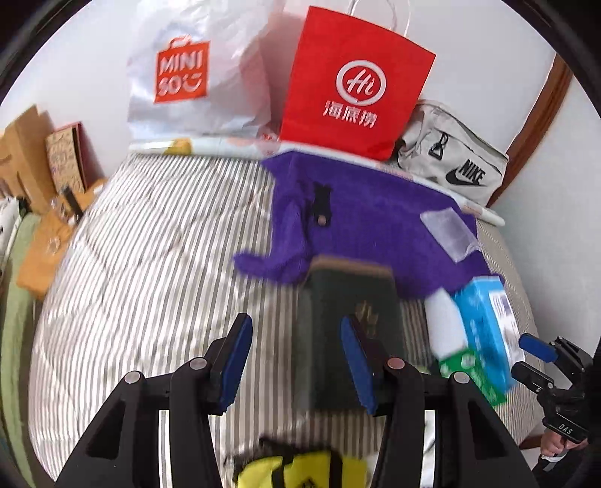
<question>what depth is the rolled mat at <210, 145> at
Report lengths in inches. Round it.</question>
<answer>approximately 12 in</answer>
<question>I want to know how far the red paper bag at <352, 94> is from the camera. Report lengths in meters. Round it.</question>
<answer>approximately 0.31 m</answer>
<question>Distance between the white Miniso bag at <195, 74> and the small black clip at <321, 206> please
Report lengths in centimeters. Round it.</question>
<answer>approximately 26 cm</answer>
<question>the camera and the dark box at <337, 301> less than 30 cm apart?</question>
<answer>yep</answer>
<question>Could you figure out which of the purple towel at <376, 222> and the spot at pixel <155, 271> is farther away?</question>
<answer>the purple towel at <376, 222></answer>
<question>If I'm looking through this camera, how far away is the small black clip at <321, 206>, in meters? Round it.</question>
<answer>approximately 0.31 m</answer>
